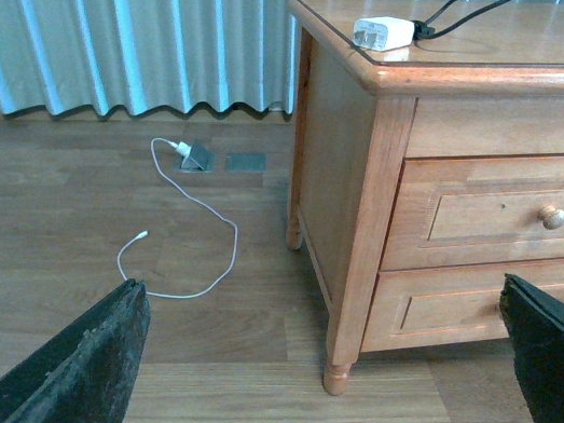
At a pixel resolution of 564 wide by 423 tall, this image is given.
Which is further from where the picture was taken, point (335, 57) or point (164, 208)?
point (164, 208)

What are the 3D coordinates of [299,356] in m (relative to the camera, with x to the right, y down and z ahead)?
(0.029, 0.249, 0.739)

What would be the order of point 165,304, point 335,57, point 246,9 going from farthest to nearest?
point 246,9 → point 165,304 → point 335,57

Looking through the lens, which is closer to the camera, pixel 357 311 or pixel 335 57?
pixel 335 57

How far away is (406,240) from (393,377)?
1.072 feet

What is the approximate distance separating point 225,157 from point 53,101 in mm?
695

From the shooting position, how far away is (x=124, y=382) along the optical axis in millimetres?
92

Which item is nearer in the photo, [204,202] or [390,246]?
[390,246]

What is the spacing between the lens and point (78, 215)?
1.074 m

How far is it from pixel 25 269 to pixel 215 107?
0.932 m

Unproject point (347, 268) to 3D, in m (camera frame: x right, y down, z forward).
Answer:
(0.078, 0.067, 0.512)

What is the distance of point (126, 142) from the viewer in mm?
1434

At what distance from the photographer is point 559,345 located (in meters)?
0.082

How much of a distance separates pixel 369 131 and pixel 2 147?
1.400m

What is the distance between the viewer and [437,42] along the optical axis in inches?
17.53

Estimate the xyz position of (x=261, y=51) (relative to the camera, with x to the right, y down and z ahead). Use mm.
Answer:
(-72, -560, 1502)

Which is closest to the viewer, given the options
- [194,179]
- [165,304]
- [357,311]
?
[357,311]

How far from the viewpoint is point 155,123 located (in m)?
1.572

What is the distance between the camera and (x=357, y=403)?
2.190ft

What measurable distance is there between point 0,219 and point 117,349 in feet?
3.831

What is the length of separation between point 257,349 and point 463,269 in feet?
1.260

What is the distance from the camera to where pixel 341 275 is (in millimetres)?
537

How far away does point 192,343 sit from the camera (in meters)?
0.756
